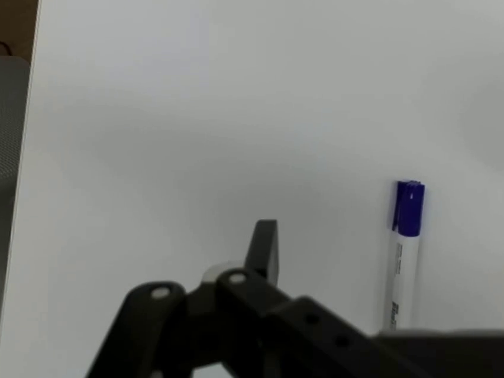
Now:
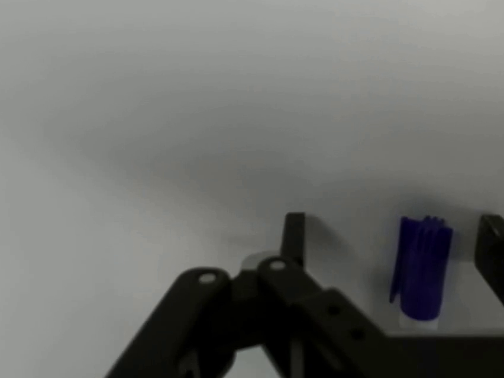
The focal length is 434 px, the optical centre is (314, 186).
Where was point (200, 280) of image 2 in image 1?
on the gripper
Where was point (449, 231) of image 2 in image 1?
[422, 185]
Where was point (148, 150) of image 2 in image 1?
[262, 146]
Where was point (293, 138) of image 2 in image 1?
[342, 138]
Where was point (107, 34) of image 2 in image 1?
[247, 85]
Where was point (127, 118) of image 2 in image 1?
[253, 128]
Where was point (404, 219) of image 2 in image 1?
[399, 182]
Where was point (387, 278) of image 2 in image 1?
[392, 216]
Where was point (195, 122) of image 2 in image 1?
[290, 130]
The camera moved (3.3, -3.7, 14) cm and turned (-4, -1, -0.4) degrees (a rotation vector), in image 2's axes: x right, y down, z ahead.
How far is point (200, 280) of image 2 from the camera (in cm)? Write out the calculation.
Same point in image 1: it moves with the camera, so can't triangulate
Depth by eye ≈ 11.2 cm
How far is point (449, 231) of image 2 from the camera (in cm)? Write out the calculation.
Same point in image 1: (422, 185)
Lens distortion: small
With the camera's turn undone = (422, 185) rotated by (4, 1, 0.4) degrees = (430, 155)
Parallax in y = 155 - 231 = -76 px
Pixels from centre = 155 - 186 = -31 px
Depth = (focal length · move down - pixels from centre · move ahead) / parallax = (434 · (-3.7) - (-31) · 14) / (-76) = (-1605.8 - (-434)) / (-76) = -1171.8 / (-76) = 15.4 cm
